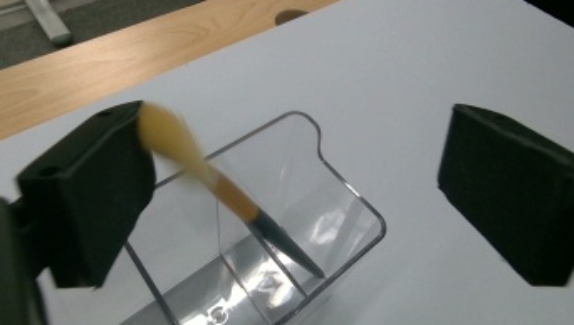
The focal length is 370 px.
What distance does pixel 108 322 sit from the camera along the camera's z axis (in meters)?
0.19

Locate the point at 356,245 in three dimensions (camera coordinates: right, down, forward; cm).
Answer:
(3.1, 3.7, 16.3)

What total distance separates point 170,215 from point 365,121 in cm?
19.2

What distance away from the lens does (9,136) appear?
26.9 cm

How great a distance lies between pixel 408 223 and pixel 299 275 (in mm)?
85

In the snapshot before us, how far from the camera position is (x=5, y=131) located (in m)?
0.27

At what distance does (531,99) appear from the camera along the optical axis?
1.103 feet

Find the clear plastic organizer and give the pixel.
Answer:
(257, 250)

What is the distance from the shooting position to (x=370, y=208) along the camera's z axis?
0.488ft

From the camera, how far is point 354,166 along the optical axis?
0.881 ft

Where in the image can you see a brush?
[227,196]

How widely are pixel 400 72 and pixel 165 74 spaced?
209 millimetres

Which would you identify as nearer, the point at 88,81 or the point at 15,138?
the point at 15,138

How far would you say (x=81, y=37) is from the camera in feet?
4.04

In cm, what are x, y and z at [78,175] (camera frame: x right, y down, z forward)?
(-3.9, 0.2, 6.7)

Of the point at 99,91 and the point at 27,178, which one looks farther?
the point at 99,91

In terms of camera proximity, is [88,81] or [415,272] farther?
[88,81]

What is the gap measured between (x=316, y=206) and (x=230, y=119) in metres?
0.13

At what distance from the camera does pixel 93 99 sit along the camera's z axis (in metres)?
0.30
